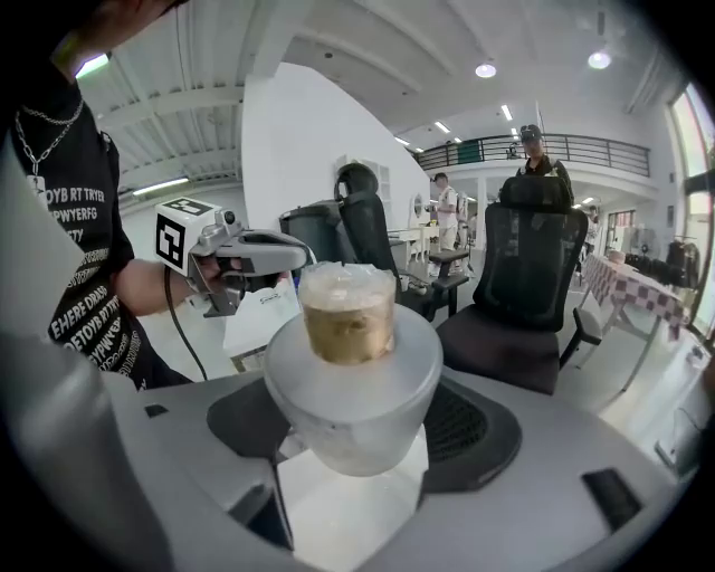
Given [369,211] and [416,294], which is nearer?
[369,211]

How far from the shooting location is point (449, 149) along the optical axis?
4495 millimetres

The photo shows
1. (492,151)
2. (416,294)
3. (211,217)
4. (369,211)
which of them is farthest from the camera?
(492,151)

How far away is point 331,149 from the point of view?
2165 millimetres

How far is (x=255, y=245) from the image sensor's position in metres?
0.171

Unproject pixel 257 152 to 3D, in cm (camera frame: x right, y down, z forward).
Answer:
(-81.9, -105.9, 102.1)

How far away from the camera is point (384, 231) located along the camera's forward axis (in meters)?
0.666

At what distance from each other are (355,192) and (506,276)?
2.777 ft

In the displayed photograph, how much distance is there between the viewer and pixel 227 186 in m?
3.259

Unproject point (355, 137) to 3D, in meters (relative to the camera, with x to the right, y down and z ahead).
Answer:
(-0.067, -2.513, 2.353)

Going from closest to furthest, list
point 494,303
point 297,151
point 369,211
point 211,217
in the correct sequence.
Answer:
point 211,217 < point 369,211 < point 494,303 < point 297,151

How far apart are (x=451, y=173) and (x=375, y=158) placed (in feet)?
12.312

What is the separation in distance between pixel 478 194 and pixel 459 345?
5833 mm

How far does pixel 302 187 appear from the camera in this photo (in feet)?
6.783

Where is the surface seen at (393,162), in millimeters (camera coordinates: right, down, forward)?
(685, -2454, 2925)

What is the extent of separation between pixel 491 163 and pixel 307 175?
17.603 ft

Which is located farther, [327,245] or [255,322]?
[327,245]

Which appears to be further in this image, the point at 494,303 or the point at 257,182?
the point at 257,182

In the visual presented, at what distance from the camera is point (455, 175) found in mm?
4633

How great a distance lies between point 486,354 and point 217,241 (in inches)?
30.63

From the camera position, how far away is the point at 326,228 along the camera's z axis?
1.098 m

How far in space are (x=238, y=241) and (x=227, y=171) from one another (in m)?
4.988

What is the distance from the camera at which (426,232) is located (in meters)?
3.435
